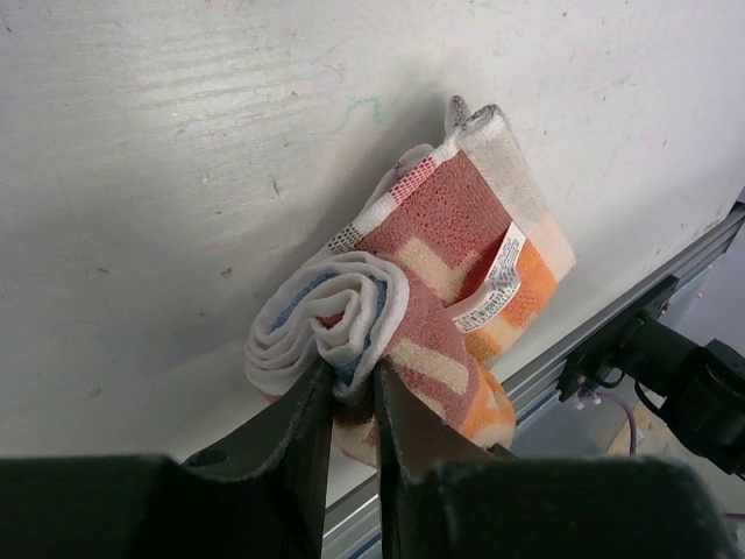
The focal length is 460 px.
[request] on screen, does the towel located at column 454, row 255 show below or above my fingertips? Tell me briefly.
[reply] The towel located at column 454, row 255 appears above the fingertips in the picture.
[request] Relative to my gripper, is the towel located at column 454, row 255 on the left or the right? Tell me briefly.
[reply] I'd say right.
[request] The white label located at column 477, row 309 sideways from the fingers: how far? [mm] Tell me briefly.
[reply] Should be 44 mm to the right.
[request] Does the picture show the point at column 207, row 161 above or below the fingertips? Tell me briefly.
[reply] The point at column 207, row 161 appears above the fingertips in the picture.
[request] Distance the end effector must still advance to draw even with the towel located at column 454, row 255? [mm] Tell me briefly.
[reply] Approx. 34 mm.
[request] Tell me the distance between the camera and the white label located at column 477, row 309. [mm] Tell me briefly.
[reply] It's roughly 168 mm from the lens.
